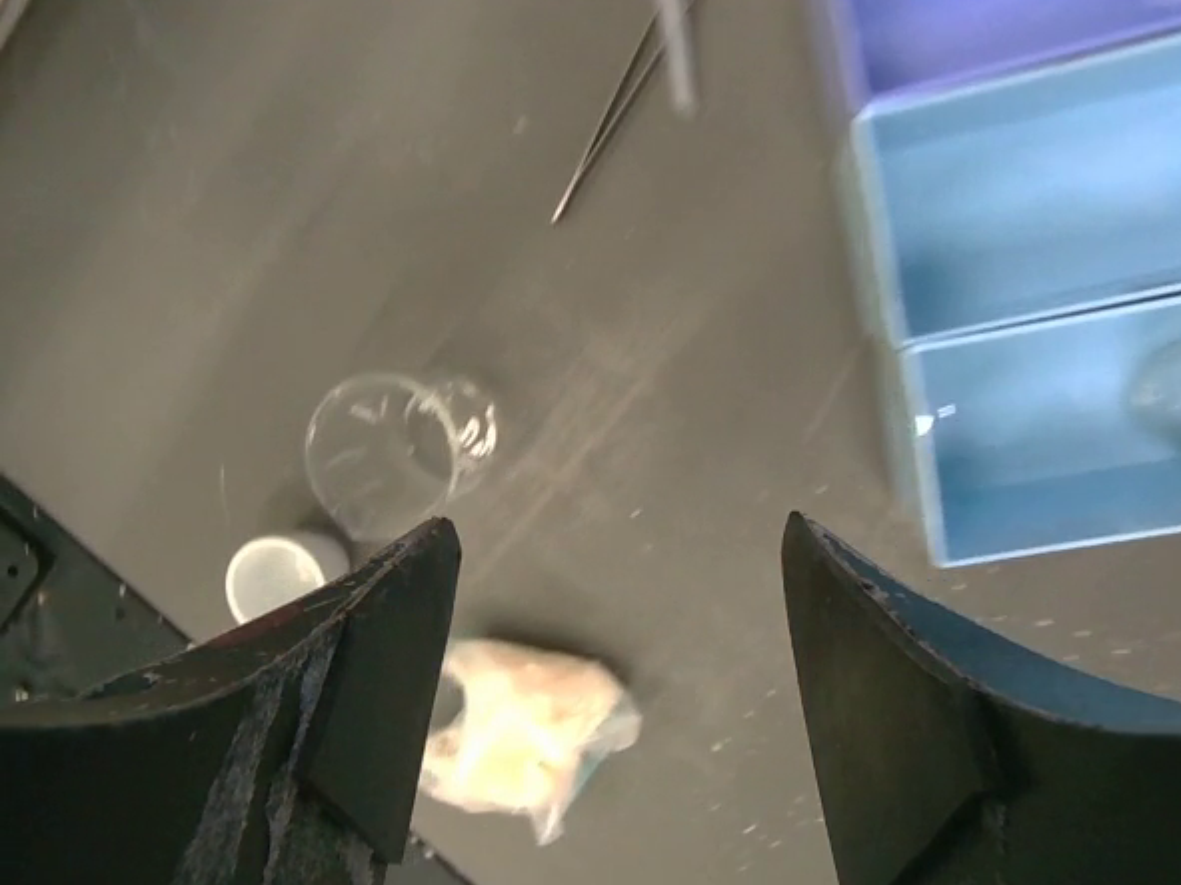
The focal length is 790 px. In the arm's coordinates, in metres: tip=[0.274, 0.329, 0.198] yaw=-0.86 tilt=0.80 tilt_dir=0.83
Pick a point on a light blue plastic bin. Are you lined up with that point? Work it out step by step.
Light blue plastic bin: pixel (1032, 460)
Where the gripper would land if lowered vertically: (677, 440)
Error right in the image: about 0.143 m
Error up in the image: about -0.006 m
Image right, in the arm's axes = (cos(yaw), sin(yaw)) = (cos(-0.86), sin(-0.86)) = (0.652, -0.758)
Image up, in the arm's axes = (-sin(yaw), cos(yaw)) = (0.758, 0.652)
Move = error right * image right + error up * image up = 0.143 * (0.652, -0.758) + (-0.006) * (0.758, 0.652) = (0.089, -0.112) m
Target = tip + move = (0.274, 0.329) + (0.089, -0.112) = (0.363, 0.217) m
Distance to move = sqrt(0.089^2 + (-0.112)^2) = 0.143 m
Lined up (within 0.02 m)? 0.143 >= 0.02, so no
